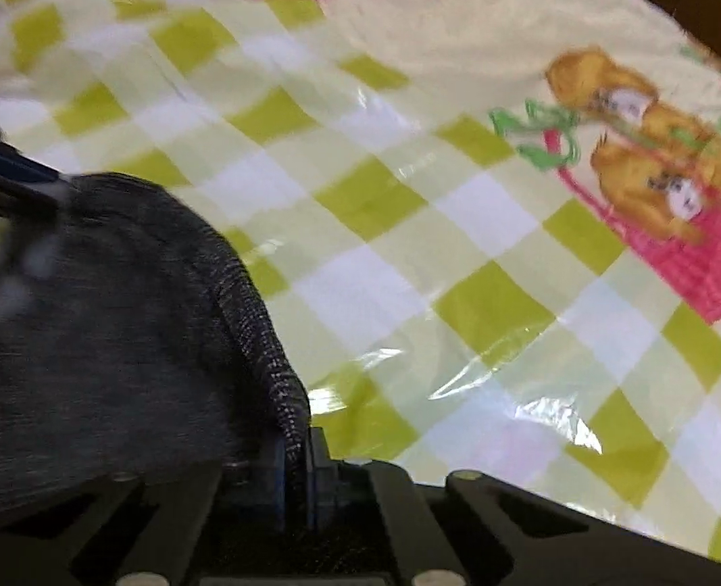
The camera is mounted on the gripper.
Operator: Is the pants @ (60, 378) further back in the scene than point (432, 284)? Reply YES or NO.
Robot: NO
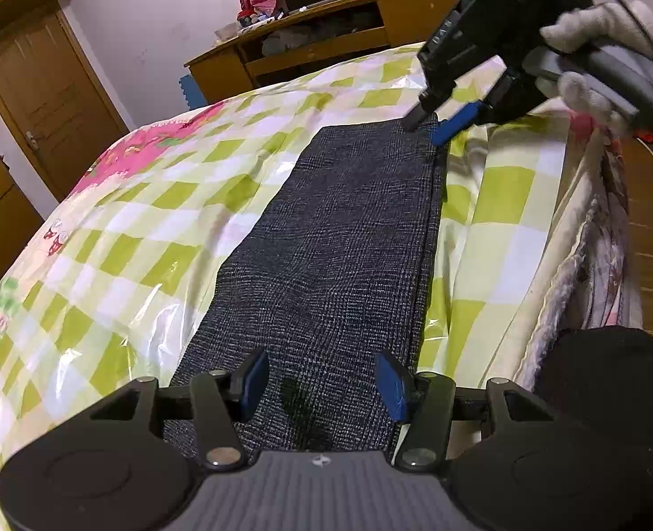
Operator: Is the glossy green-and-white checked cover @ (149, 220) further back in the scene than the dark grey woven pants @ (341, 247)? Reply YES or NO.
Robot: YES
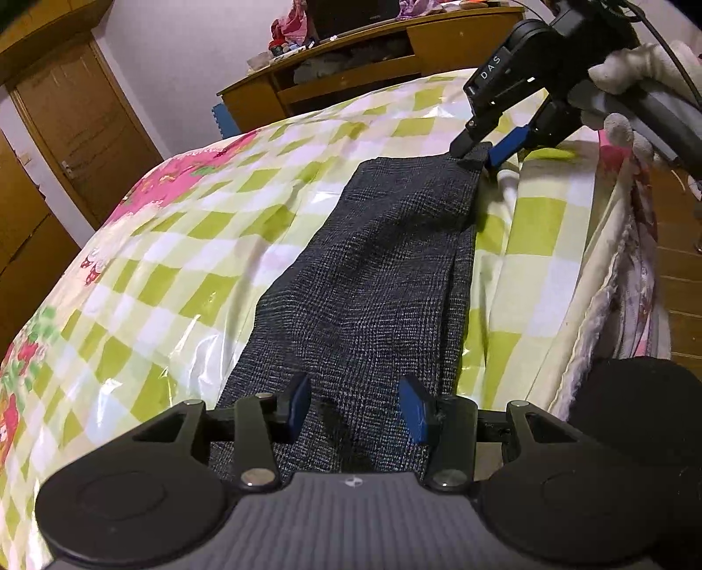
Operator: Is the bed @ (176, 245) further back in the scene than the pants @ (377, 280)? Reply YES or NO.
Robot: YES
